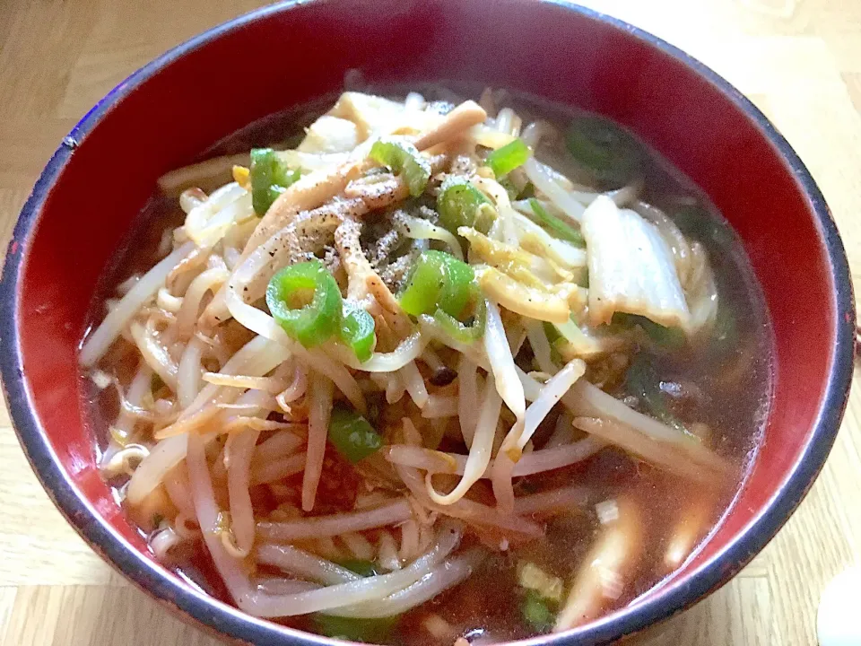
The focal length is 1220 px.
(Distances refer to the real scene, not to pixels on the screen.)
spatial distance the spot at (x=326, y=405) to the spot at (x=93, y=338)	7 cm.
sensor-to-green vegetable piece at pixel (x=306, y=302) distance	29 cm.
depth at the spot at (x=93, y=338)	32 cm.
